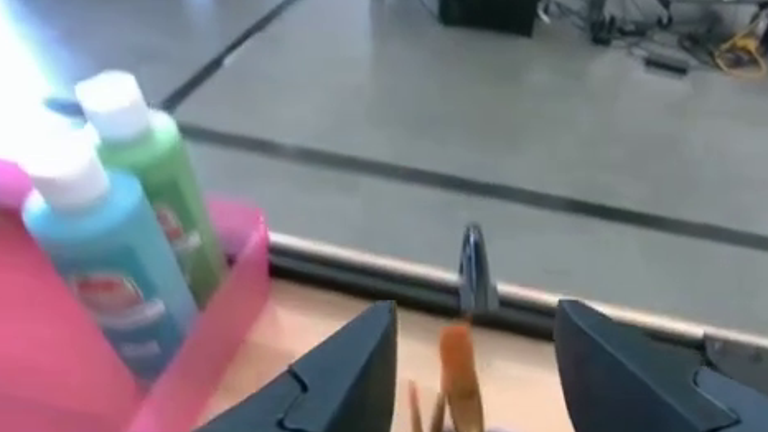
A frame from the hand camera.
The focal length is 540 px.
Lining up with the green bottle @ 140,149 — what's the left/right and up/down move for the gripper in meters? 0.161 to the left, 0.002 up
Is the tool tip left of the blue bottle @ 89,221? no
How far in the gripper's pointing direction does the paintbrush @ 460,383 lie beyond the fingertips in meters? 0.043
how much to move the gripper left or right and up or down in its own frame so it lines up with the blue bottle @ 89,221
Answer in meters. 0.164 to the left, 0.021 down
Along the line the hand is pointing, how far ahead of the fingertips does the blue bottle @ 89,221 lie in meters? 0.126
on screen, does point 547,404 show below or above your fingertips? below
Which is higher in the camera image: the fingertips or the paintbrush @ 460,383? the fingertips
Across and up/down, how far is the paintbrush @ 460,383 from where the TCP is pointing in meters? 0.003 to the left, 0.045 down
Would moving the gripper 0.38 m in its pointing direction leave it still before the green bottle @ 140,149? no
